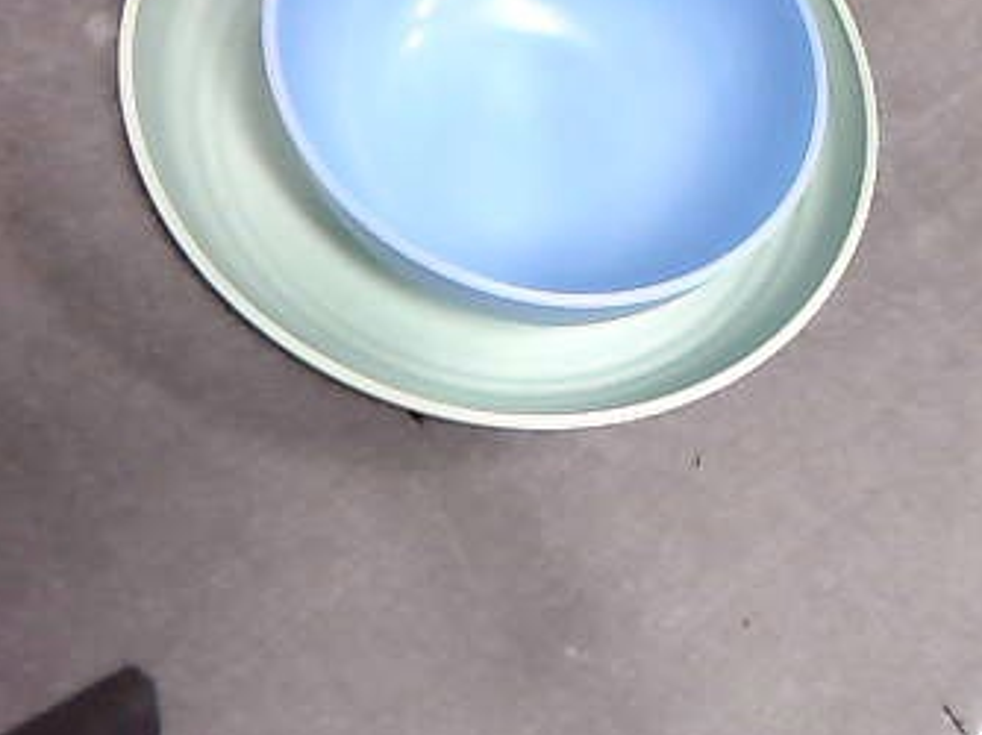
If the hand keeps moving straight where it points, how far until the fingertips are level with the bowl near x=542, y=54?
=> 28.5 centimeters
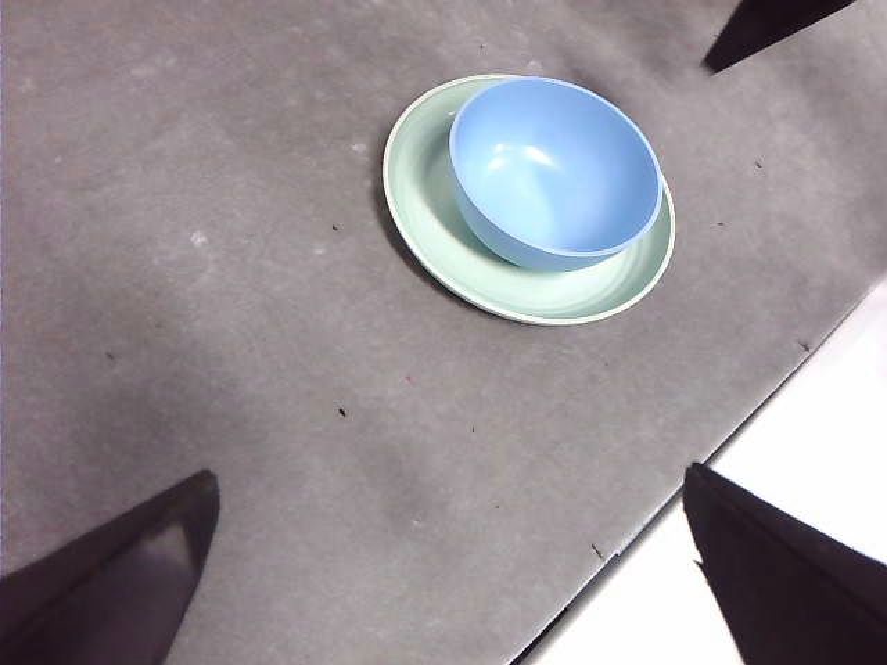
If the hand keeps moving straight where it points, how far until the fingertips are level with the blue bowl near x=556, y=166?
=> 35.0 centimeters
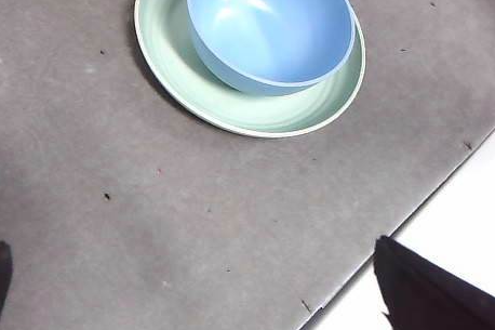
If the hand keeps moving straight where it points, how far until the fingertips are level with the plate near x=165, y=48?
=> 29.3 centimeters
